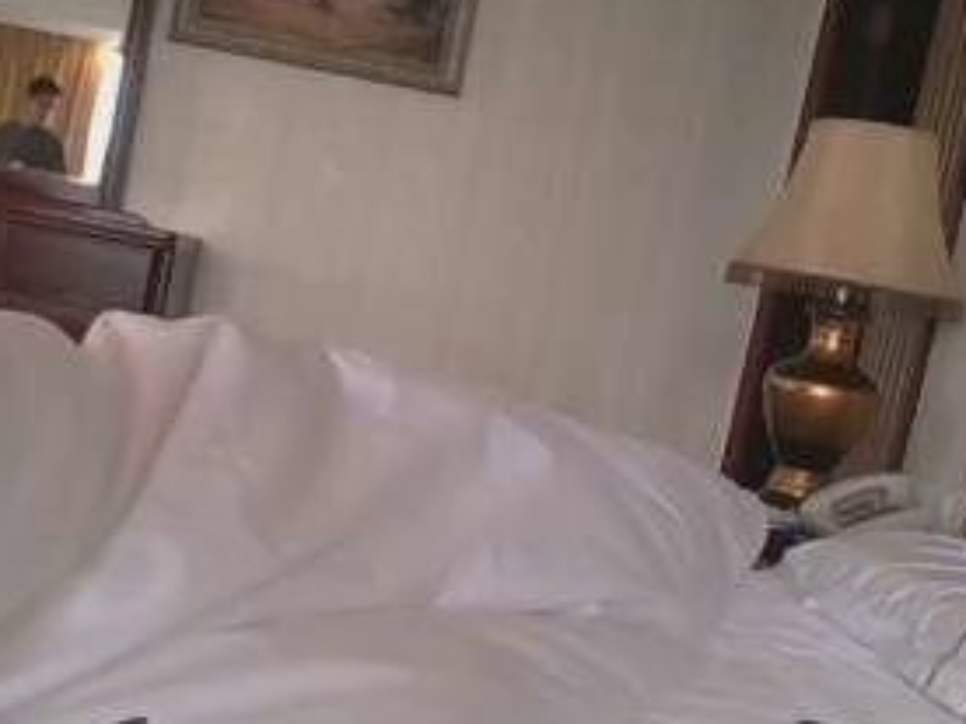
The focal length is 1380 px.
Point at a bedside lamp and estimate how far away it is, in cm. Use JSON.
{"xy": [852, 229], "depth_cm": 243.1}
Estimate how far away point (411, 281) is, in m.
3.781
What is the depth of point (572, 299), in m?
3.803
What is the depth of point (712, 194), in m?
3.782
